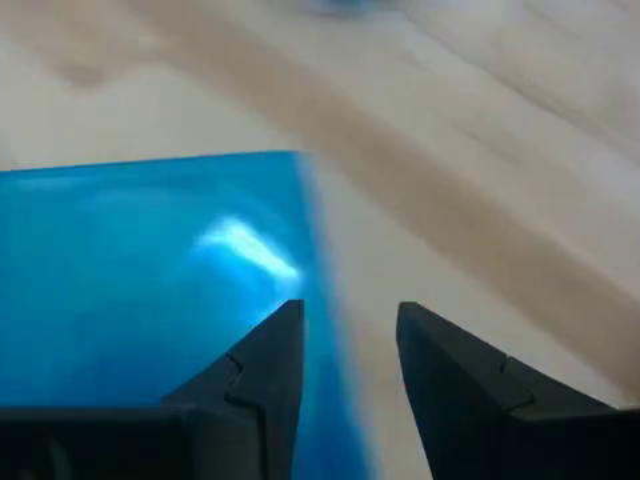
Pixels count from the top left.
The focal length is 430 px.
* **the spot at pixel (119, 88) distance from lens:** 19 cm.
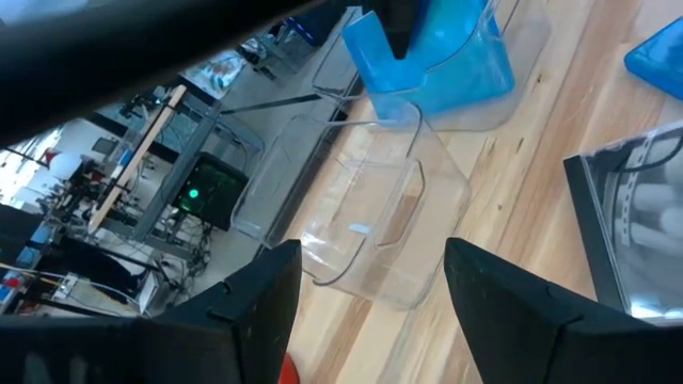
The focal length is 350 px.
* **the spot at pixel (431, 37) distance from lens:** 32 cm.
